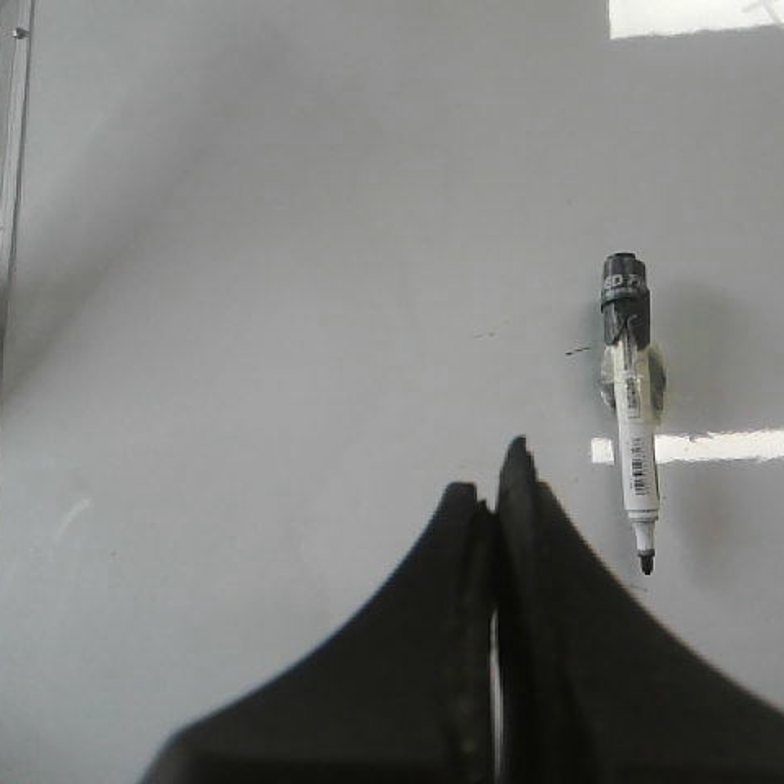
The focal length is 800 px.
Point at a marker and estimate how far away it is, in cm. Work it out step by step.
Position in the image: (632, 366)
Edges: (632, 253), (632, 528)
Apparent span = 528 - 253 = 275 px
True span: about 11.8 cm
Depth = focal length * true span / apparent span = 800 * 11.8 / 275 = 34.3 cm
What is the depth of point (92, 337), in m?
0.387
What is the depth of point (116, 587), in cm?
36.5
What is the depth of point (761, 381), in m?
0.364
